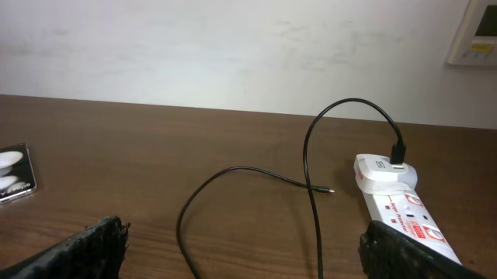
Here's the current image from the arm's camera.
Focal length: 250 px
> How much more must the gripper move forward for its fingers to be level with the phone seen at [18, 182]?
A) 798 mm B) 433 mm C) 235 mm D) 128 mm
C
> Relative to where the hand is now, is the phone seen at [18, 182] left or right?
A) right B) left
B
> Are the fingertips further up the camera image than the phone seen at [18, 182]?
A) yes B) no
B
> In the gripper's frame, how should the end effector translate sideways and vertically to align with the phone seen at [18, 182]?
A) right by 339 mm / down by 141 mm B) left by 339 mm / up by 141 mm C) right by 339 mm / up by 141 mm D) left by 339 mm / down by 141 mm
D
